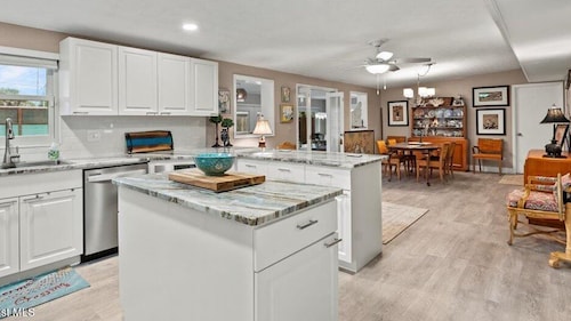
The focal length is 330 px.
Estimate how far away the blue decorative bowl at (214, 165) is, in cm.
183.9
